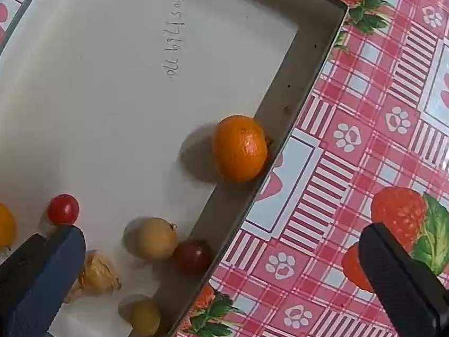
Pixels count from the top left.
**Cutting away the image from the bottom up, is the tangerine seen at (239, 143) gone before the tan round fruit seen at (156, 235)? Format: JSON**
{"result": "no"}

**Which direction, left or right in the image, do you nudge the tan round fruit seen at (156, 235) to move it nearer the tangerine seen at (239, 143)? Format: JSON**
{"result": "right"}

**If something is placed just left of the tan round fruit seen at (156, 235) in the picture, is it on the side of the tan round fruit seen at (156, 235) that faces the tangerine seen at (239, 143)? Format: JSON**
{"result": "no"}

